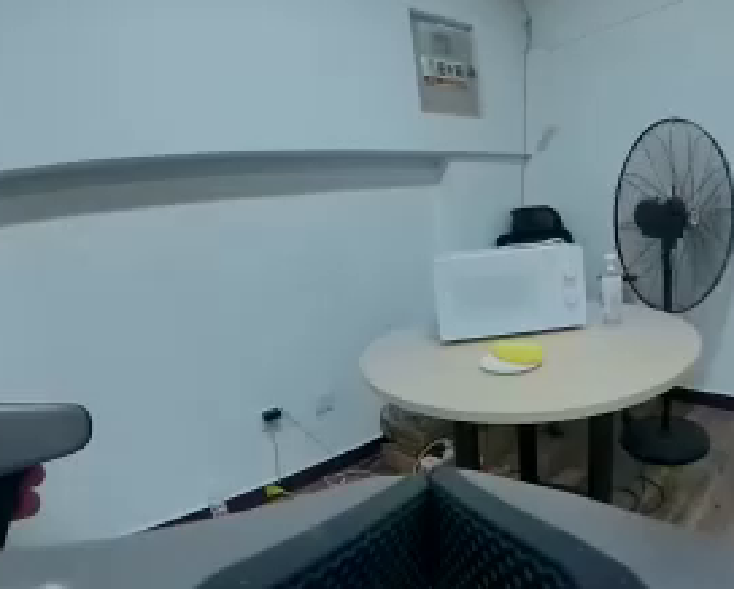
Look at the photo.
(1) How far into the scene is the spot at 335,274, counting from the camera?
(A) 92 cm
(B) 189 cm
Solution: B
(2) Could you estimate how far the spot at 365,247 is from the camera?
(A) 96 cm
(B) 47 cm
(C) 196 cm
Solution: C
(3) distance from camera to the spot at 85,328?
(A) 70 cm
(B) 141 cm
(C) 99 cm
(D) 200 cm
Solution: B
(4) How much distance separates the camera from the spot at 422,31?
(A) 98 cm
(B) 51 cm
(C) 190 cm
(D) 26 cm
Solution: C
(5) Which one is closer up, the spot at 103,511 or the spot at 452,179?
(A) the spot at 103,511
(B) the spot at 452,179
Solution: A
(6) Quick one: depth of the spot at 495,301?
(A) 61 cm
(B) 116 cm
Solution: B
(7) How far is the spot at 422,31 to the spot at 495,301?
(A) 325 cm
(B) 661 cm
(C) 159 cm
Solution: C
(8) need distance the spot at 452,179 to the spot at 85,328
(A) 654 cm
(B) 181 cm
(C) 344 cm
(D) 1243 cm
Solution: B
